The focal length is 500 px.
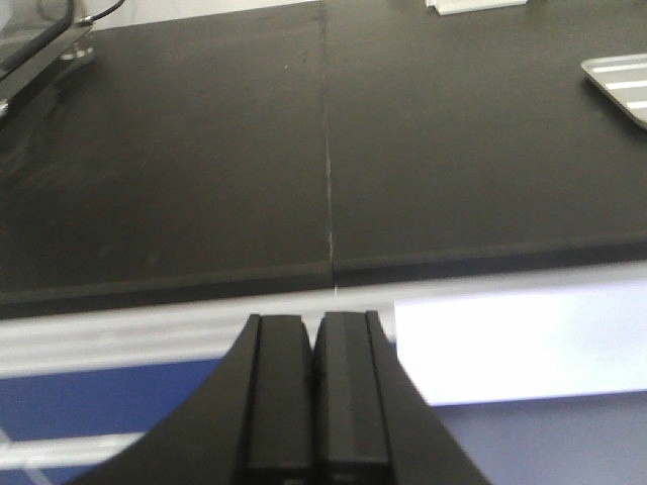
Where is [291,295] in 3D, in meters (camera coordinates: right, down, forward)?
(-0.015, 0.053, 0.349)

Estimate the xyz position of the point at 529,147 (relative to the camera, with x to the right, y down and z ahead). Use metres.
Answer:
(0.180, -0.061, 0.416)

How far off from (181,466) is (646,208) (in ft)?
1.196

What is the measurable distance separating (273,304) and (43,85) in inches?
22.46

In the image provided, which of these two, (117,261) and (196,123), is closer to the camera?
(117,261)

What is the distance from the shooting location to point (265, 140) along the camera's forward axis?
0.493 m

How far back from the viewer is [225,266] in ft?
1.143

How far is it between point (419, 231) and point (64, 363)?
1.036 ft

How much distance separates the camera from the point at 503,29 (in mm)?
664

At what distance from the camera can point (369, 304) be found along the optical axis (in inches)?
14.00

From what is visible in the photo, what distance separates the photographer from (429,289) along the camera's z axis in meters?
0.347

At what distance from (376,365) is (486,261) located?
10.04 inches

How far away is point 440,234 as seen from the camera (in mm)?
343

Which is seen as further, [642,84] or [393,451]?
[642,84]

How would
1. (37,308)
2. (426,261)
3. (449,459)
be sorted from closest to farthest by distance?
(449,459), (426,261), (37,308)

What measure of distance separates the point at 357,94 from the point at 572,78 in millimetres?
220

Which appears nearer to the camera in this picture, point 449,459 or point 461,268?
point 449,459

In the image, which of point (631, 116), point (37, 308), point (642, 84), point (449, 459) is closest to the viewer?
point (449, 459)

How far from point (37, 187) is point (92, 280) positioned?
0.175m

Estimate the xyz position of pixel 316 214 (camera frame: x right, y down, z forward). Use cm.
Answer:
(0.3, -0.4, 38.1)

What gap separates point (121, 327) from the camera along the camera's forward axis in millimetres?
387

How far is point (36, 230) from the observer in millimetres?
416

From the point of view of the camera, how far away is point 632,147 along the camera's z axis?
0.397 meters
